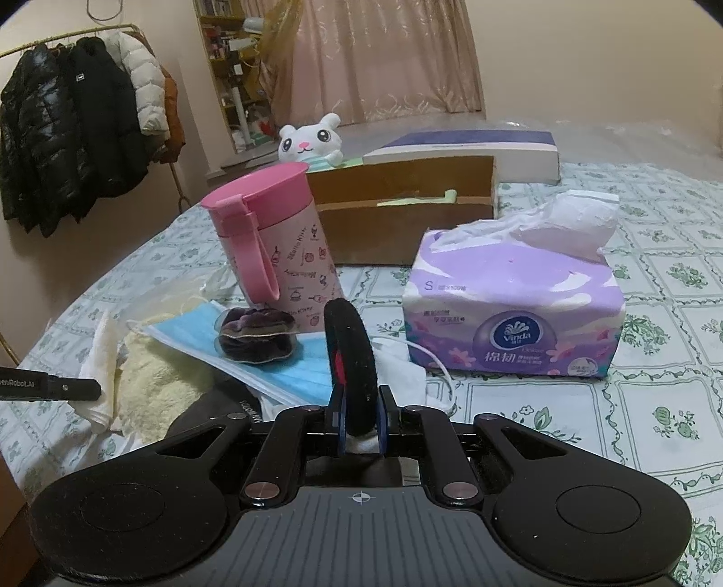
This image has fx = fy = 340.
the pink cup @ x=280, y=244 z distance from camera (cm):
24
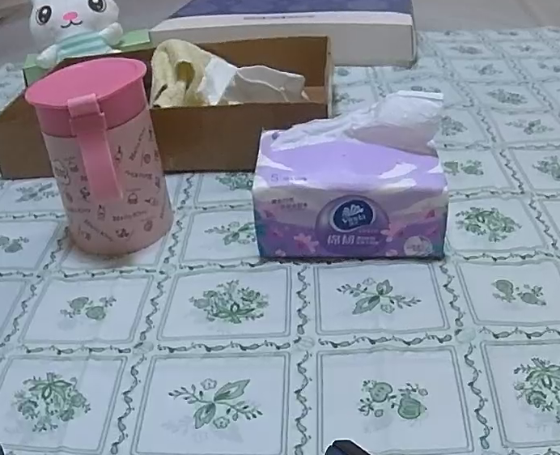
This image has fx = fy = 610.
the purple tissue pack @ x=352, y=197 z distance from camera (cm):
41
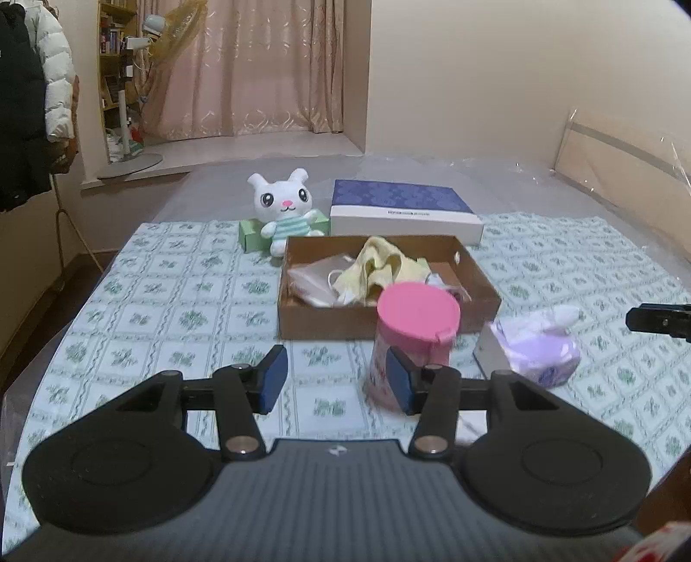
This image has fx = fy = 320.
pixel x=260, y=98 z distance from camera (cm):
187
